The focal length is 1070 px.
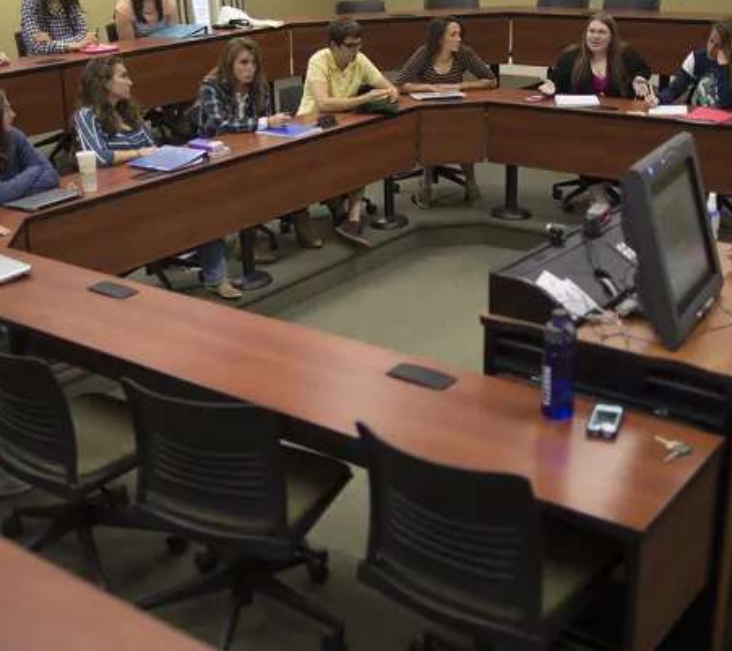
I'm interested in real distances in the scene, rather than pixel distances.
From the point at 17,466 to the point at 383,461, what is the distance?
1193 mm

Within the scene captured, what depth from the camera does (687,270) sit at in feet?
8.74

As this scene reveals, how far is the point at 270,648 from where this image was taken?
288 centimetres

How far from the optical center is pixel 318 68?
19.3 ft

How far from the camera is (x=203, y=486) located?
2597mm

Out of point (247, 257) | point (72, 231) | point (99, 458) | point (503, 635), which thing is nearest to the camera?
point (503, 635)

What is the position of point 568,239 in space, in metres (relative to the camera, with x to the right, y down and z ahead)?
(0.57, -0.24, 3.04)

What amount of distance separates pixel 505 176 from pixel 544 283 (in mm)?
4290

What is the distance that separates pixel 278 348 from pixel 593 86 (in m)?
3.79

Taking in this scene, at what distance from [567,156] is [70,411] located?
3753 millimetres

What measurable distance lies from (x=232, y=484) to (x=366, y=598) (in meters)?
0.72

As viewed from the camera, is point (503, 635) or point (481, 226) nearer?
point (503, 635)

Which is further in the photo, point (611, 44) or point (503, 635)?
point (611, 44)

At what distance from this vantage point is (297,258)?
574 centimetres

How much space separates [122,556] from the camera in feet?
10.8

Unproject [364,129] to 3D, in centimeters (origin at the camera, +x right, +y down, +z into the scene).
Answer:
(-1, -105, 567)

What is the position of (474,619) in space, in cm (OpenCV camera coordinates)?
(22, 60, 222)

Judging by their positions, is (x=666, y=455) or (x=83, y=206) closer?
(x=666, y=455)

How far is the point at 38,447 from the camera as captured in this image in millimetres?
2840

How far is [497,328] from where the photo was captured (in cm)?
276

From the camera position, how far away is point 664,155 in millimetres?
2587

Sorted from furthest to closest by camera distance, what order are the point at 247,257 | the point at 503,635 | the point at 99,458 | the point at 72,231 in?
the point at 247,257 > the point at 72,231 > the point at 99,458 > the point at 503,635

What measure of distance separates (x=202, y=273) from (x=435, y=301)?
1.19 meters
